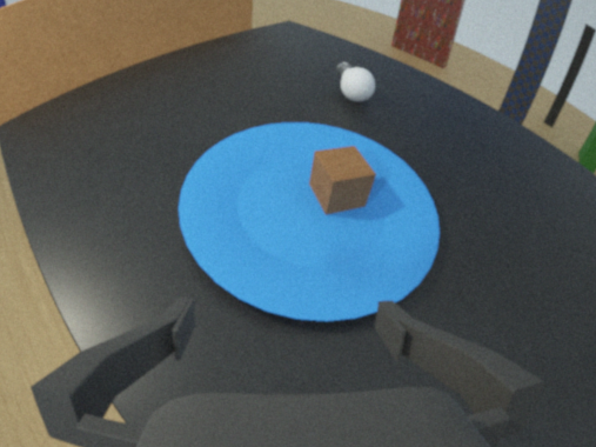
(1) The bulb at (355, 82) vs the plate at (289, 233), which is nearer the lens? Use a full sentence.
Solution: Comparing the bulb at (355, 82) and the plate at (289, 233), the smaller distance from the camera belongs to the plate.
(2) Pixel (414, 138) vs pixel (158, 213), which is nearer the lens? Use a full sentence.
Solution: Comparing pixel (414, 138) and pixel (158, 213), the smaller distance from the camera belongs to pixel (158, 213).
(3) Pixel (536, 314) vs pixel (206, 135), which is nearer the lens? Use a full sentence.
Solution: Comparing pixel (536, 314) and pixel (206, 135), the smaller distance from the camera belongs to pixel (536, 314).
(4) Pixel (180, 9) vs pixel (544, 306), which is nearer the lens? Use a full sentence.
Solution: Comparing pixel (180, 9) and pixel (544, 306), the smaller distance from the camera belongs to pixel (544, 306).
